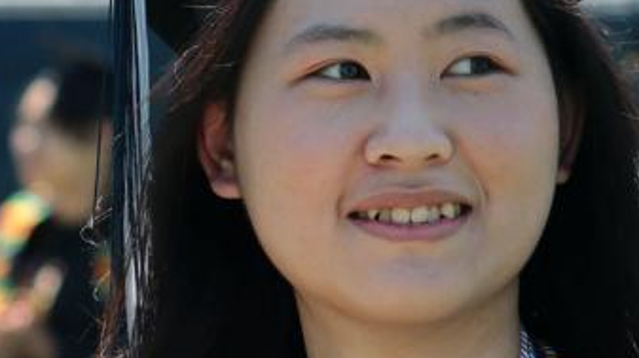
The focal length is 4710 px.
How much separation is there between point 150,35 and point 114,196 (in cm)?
52

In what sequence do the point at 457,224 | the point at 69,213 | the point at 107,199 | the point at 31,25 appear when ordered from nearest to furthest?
the point at 457,224 → the point at 107,199 → the point at 69,213 → the point at 31,25

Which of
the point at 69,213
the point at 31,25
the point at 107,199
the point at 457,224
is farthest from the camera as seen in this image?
the point at 31,25

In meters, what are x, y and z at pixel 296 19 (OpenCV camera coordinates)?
(-0.02, -0.15, 4.55)

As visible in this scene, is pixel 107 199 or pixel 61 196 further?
pixel 61 196

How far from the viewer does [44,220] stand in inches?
539

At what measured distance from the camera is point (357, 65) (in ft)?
14.7

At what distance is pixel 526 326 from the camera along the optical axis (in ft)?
16.3

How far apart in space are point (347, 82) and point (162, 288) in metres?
0.69

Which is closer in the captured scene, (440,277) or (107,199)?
(440,277)

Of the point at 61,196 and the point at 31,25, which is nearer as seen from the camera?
the point at 61,196

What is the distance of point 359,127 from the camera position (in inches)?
174

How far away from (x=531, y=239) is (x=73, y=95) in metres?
9.44

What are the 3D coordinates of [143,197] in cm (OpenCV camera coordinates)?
(-18, 2, 490)

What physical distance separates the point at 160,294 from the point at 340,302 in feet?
1.87

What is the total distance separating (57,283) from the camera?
1316 cm

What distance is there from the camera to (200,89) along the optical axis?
4.80 metres

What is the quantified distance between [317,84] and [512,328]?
399mm

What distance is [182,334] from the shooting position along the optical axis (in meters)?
5.11

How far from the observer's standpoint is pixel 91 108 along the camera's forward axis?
13777mm

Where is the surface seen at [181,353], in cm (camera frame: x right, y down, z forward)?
(-15, 19, 510)

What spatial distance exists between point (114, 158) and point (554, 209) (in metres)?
0.46

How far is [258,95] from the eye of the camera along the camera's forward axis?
464cm
